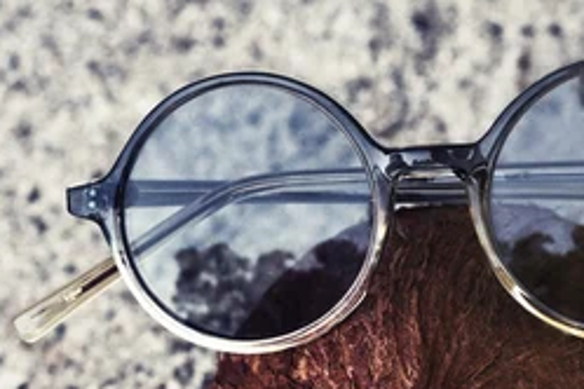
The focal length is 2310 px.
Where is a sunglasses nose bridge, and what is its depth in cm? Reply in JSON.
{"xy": [435, 172], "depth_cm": 43.3}
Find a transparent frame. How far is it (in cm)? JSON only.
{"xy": [437, 188], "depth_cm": 43.4}
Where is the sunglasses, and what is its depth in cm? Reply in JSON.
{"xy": [535, 198], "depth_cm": 43.4}
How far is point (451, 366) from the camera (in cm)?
41.5
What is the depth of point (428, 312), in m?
0.421
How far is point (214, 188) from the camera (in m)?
0.445
